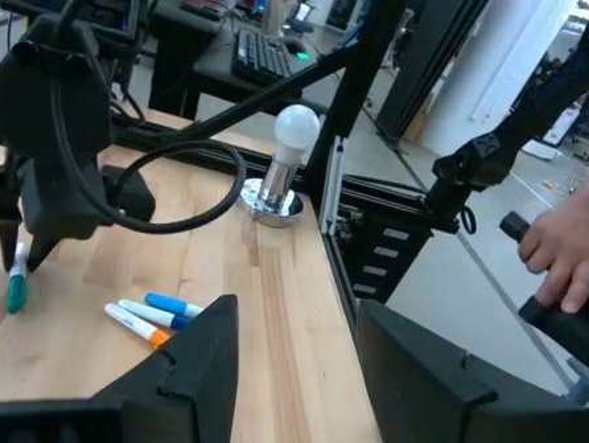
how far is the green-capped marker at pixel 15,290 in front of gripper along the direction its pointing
Estimated 20.9cm.
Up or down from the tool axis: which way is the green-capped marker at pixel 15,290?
It's down.
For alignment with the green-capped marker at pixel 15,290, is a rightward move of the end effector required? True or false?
False
